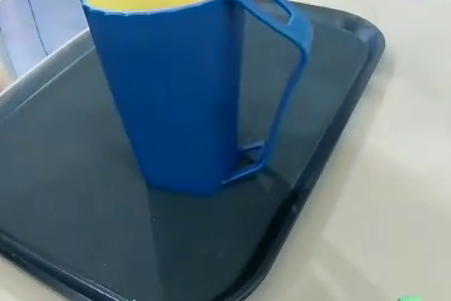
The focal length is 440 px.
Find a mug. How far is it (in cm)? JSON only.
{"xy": [191, 72], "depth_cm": 18.8}
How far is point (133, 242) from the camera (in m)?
0.231
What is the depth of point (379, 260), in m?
0.227
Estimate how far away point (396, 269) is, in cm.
22.3
